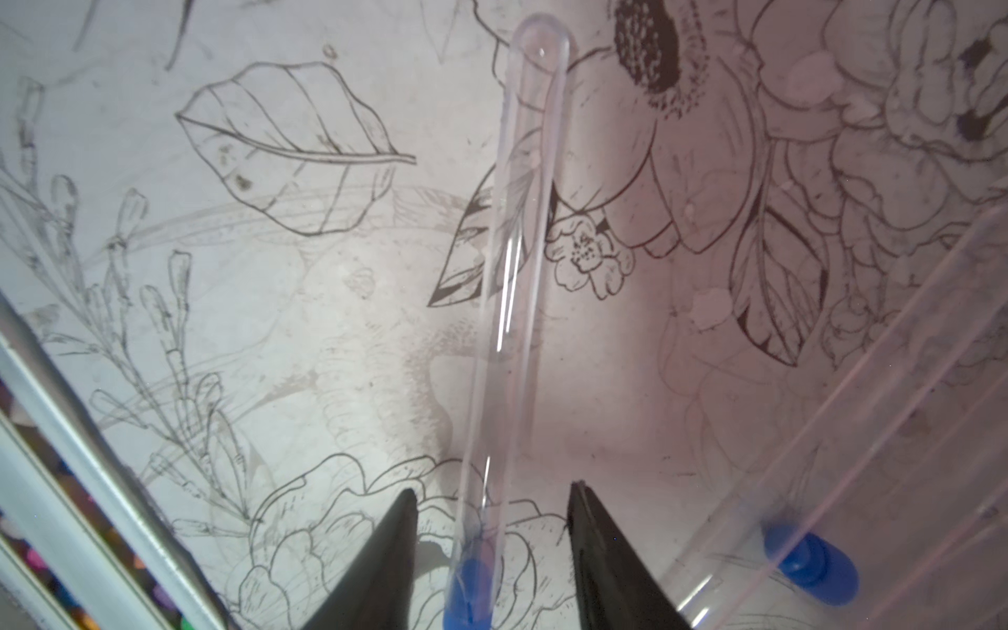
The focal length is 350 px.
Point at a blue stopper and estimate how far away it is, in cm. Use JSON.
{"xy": [474, 578], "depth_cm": 11.0}
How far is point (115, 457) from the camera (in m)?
0.110
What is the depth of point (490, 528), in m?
0.114
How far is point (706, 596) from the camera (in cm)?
12.0
